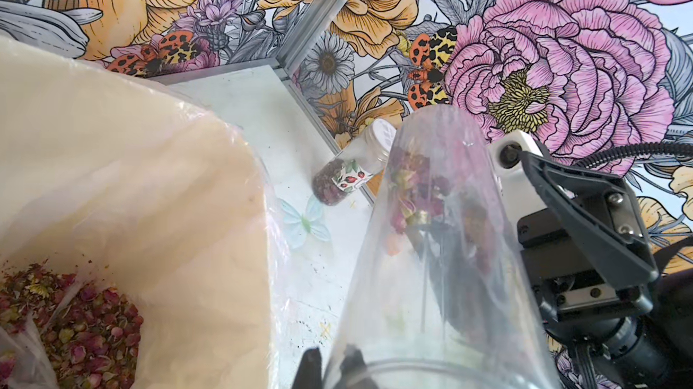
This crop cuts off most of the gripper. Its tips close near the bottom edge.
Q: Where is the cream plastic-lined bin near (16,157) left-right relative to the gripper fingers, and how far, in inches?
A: Left: 7.5 in
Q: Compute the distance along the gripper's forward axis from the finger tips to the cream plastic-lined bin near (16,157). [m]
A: 0.132 m
